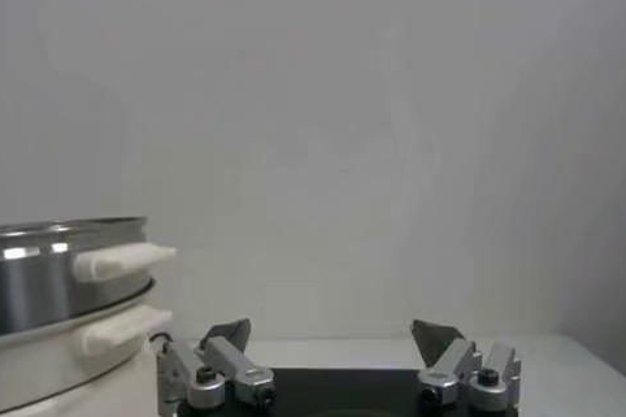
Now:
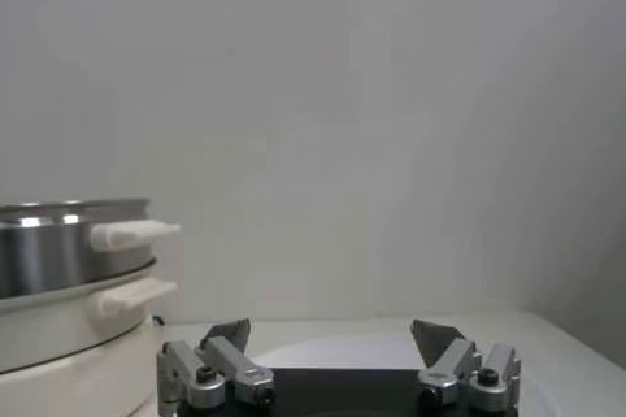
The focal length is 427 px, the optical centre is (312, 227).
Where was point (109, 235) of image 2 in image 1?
[93, 266]
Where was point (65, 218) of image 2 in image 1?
[54, 247]
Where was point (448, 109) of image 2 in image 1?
[471, 119]
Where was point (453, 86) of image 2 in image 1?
[477, 94]
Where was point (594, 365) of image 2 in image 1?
out of view
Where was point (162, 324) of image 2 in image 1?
[171, 341]
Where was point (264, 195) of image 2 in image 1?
[275, 209]
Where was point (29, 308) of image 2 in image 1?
[9, 347]
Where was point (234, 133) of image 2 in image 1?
[244, 144]
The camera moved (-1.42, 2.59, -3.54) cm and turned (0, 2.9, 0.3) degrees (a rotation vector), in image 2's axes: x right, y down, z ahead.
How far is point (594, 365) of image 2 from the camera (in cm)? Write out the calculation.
Same point in image 1: out of view, so can't triangulate
Depth ≈ 48.6 cm
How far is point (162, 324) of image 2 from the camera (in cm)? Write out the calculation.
Same point in image 1: (171, 341)
Lens distortion: small
Without the rotation = (171, 341) rotated by (0, -2.9, -0.3) degrees = (147, 344)
Disparity in y = 344 - 324 = 20 px
Pixels from centre = 344 - 227 = 117 px
Depth = (focal length * move down - pixels from centre * move ahead) / disparity = (427 * 2.59 - 117 * (-3.54)) / 20 = (1105.93 - (-414.18)) / 20 = 1520.11 / 20 = 76.0 cm
